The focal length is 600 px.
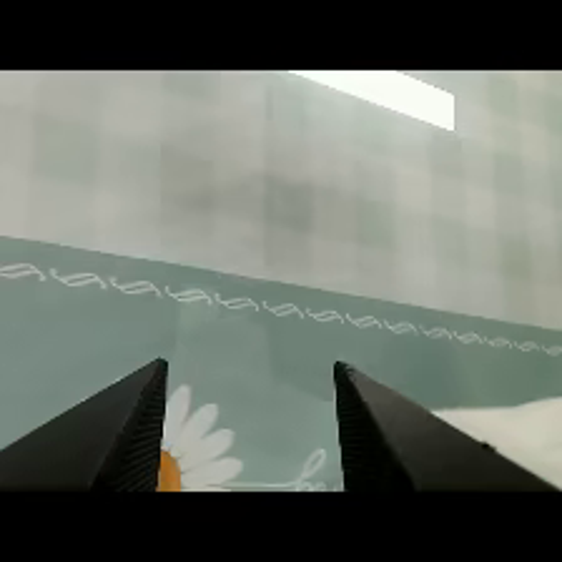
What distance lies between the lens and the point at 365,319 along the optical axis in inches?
17.59

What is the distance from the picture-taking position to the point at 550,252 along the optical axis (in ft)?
1.833

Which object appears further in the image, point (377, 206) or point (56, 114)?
point (377, 206)

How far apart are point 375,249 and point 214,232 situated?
0.133 metres

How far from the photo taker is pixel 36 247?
34.7 cm

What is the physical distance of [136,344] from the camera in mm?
363

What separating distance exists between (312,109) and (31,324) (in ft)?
0.854

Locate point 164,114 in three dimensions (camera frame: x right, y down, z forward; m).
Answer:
(-0.065, -0.117, 0.400)

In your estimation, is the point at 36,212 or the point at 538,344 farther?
the point at 538,344

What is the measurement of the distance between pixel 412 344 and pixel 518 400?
11.7 cm

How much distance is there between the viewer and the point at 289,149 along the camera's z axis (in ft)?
1.454

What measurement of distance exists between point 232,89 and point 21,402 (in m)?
0.253

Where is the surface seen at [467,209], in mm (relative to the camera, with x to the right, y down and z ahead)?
(177, -70, 519)

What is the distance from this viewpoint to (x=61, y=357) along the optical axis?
342 millimetres

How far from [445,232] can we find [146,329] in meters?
0.270

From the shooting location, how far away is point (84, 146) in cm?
37.1

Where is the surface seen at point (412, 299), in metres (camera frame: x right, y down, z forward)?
(0.118, 0.007, 0.472)

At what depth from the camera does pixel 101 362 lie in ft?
1.154

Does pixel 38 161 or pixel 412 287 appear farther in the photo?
pixel 412 287

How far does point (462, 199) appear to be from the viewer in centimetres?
51.8

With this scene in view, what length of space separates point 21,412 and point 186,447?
98 mm
